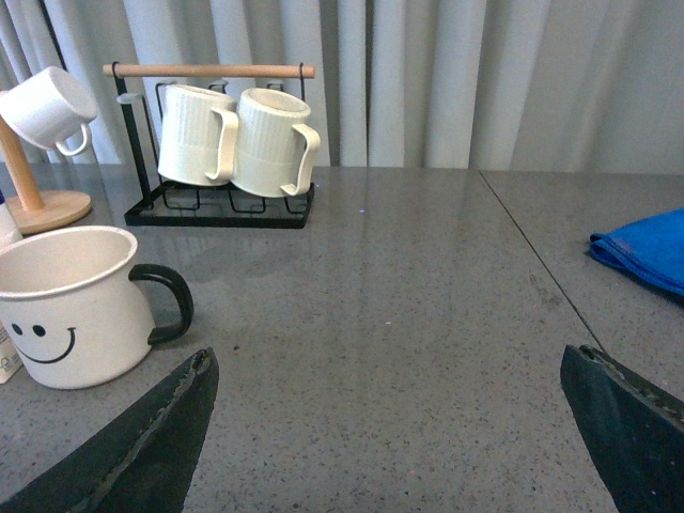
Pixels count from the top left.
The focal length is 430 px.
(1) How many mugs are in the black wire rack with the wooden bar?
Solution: There are two mugs in the rack.
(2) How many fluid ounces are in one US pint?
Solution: 16 fluid ounces
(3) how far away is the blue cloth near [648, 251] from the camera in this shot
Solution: 43.2 centimetres
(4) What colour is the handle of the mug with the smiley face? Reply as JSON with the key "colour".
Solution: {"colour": "black"}
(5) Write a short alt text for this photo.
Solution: Pale mugs and a folded piece of fabric sit on a grey speckled surface in front of a light curtain, with dark gripper fingers in the foreground.
